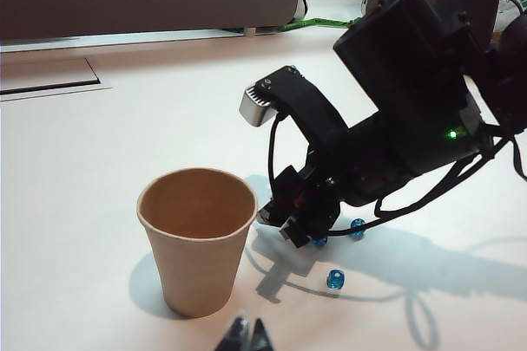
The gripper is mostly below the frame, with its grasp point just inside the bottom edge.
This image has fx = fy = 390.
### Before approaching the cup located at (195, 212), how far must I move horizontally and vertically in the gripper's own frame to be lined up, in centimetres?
It's 6.1 centimetres left and 9.2 centimetres down in the gripper's frame.

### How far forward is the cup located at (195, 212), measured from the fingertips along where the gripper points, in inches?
7.3 inches forward.

